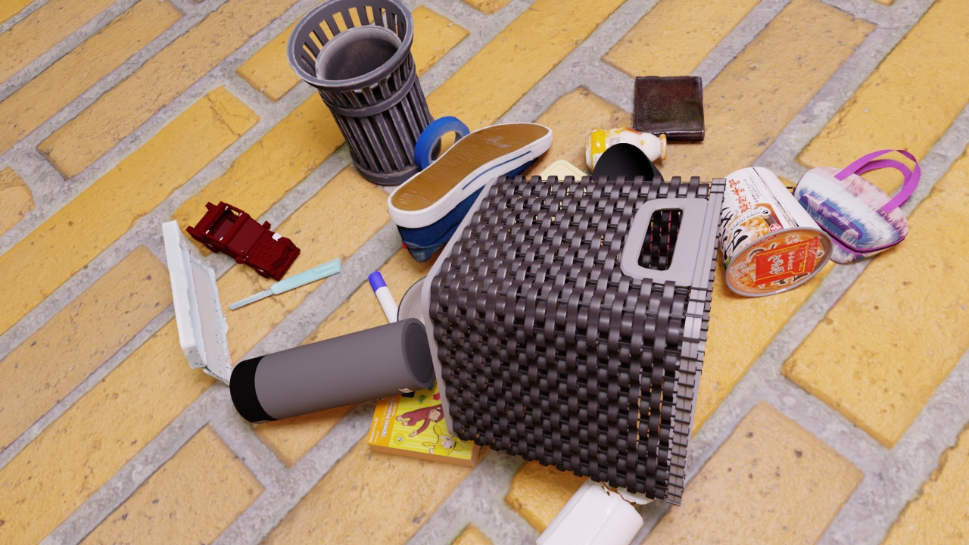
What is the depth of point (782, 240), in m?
0.784
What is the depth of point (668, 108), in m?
0.987
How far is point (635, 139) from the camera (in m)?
0.925
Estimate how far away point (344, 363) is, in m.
0.787
